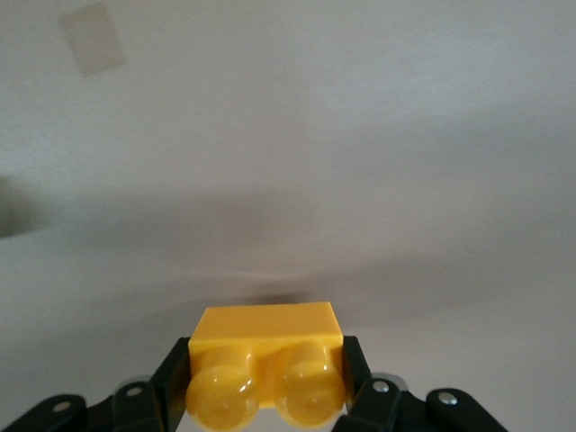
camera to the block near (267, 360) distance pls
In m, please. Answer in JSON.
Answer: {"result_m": 0.137}
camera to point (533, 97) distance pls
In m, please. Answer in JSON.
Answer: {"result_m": 0.192}
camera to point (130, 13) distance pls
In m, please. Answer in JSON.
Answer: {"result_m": 0.167}
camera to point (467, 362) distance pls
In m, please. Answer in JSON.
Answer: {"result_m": 0.221}
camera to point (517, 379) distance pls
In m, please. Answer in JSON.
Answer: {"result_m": 0.227}
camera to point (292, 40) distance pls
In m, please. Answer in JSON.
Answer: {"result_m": 0.176}
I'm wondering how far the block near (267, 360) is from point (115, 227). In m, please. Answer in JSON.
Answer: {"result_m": 0.111}
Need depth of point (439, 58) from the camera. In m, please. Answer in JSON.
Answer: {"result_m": 0.184}
